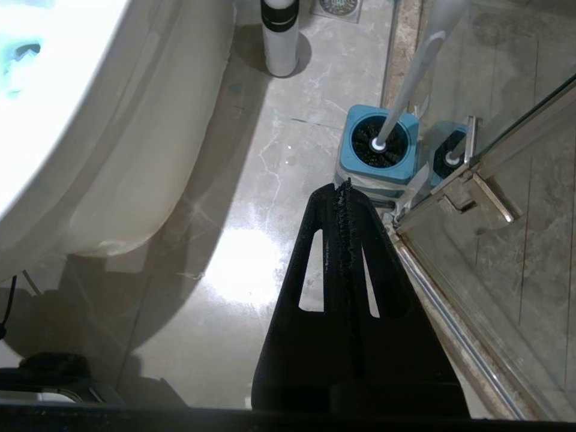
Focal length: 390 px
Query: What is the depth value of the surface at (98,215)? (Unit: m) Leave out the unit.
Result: 0.440
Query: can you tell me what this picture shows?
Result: a black gripper reaches over a shiny tiled bathroom floor, with a white toilet on the left and a blue-topped brush holder by a glass door on the right.
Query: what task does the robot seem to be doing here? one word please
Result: cleaning
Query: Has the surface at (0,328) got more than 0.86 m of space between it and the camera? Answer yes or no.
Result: no
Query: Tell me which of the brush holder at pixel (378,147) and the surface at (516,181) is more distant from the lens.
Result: brush holder at pixel (378,147)
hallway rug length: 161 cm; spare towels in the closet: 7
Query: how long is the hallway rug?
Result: 161 cm
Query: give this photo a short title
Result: gripper over a bathroom floor
